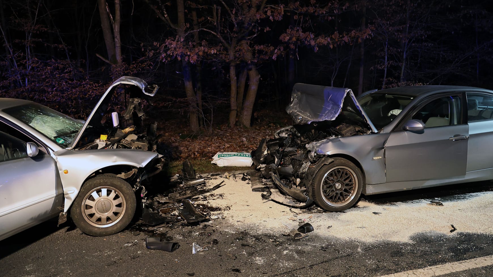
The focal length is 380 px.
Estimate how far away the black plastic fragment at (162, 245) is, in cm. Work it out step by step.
Edges: (145, 241), (179, 246)
Real size ≈ 39.2 cm
Apparent size = √((179 - 145)² + (246 - 241)²) = 34 px
Distance from the camera = focal length × real size / apparent size = 380 × 39.2 / 34 = 438.1 cm
